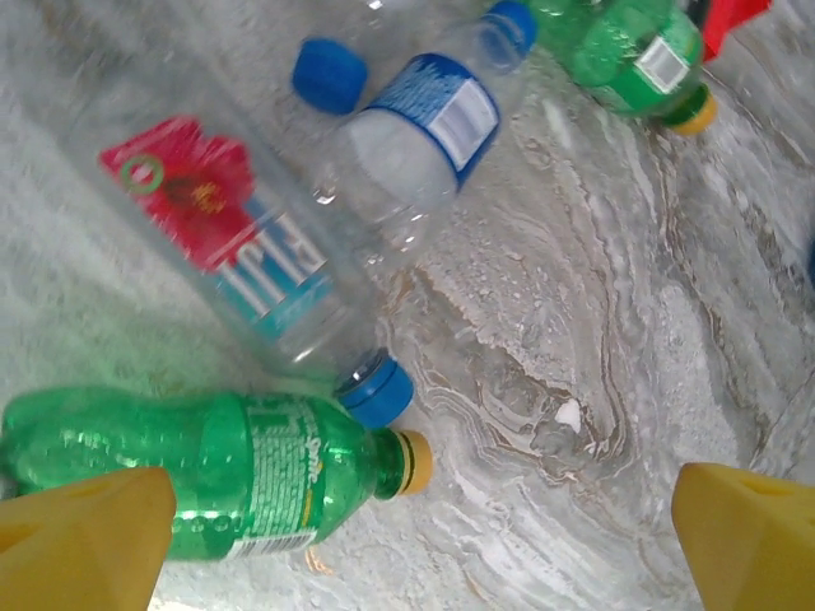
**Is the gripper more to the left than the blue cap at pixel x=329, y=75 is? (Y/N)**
N.

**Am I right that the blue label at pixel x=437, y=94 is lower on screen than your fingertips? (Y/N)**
N.

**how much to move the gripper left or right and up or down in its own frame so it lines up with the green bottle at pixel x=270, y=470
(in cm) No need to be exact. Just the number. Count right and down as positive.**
[-5, 5]

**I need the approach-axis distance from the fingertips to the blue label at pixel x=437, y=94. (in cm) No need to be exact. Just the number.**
16

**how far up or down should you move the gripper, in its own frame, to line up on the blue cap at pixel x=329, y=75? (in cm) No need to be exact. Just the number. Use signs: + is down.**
-7

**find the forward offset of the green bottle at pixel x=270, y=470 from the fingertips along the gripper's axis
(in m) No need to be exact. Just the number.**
0.06

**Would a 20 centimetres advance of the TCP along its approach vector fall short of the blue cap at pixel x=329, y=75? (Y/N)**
N.

